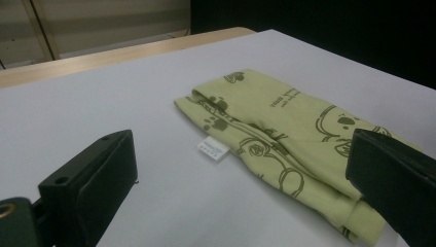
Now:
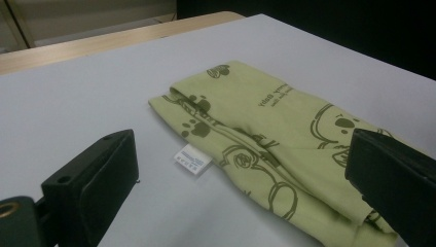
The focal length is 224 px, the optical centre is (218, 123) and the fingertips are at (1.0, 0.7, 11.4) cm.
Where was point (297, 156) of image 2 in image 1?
[304, 147]
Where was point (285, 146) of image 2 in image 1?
[293, 139]
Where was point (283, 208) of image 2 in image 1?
[291, 188]
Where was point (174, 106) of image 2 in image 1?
[196, 106]
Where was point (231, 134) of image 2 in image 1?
[247, 128]
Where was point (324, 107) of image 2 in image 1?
[328, 108]
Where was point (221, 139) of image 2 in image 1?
[238, 132]
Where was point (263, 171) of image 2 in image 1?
[274, 158]
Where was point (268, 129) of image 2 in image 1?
[279, 125]
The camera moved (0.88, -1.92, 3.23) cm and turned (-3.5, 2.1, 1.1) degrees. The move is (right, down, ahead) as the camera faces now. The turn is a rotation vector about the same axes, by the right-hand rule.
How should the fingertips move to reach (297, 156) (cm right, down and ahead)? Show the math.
In image 1: (304, 147)
Lens distortion: small
With the camera's turn undone = (304, 147) rotated by (3.5, -2.1, -1.1) degrees = (295, 131)
Shift in y = 131 - 156 = -25 px
Pixels from centre = 131 - 123 = 8 px
Depth = (focal length · move down - pixels from centre · move ahead) / shift = (224 · (-1.92) - 8 · 3.23) / (-25) = (-430.08 - 25.84) / (-25) = -455.92 / (-25) = 18.2 cm
Right of the camera = (x - centre x) · depth / focal length = (297 - 218) · 18.2 / 224 = 6.4 cm
Down from the camera = (y - centre y) · depth / focal length = (156 - 123) · 18.2 / 224 = 2.7 cm
From the fingertips = (right, down, depth) - fingertips = (6.4, 2.7, 18.2) - (1.0, 0.7, 11.4) = (5.4, 2.0, 6.8) cm
Between the fingers? no
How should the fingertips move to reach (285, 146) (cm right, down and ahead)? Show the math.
In image 1: (293, 139)
Lens distortion: small
With the camera's turn undone = (293, 139) rotated by (3.5, -2.1, -1.1) degrees = (284, 124)
Shift in y = 124 - 146 = -22 px
Pixels from centre = 124 - 123 = 1 px
Depth = (focal length · move down - pixels from centre · move ahead) / shift = (224 · (-1.92) - 1 · 3.23) / (-22) = (-430.08 - 3.23) / (-22) = -433.31 / (-22) = 19.7 cm
Right of the camera = (x - centre x) · depth / focal length = (285 - 218) · 19.7 / 224 = 5.9 cm
Down from the camera = (y - centre y) · depth / focal length = (146 - 123) · 19.7 / 224 = 2.0 cm
From the fingertips = (right, down, depth) - fingertips = (5.9, 2.0, 19.7) - (1.0, 0.7, 11.4) = (4.9, 1.3, 8.3) cm
Between the fingers? no
